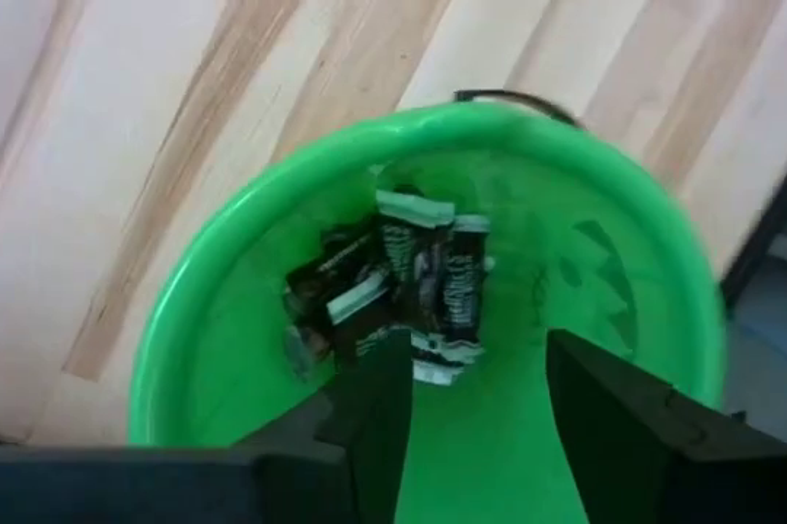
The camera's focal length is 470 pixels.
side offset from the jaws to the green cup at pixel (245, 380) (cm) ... 7.2 to the left
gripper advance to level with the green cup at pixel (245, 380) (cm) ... 3.3
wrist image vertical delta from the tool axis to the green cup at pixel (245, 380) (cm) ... 3.1 down
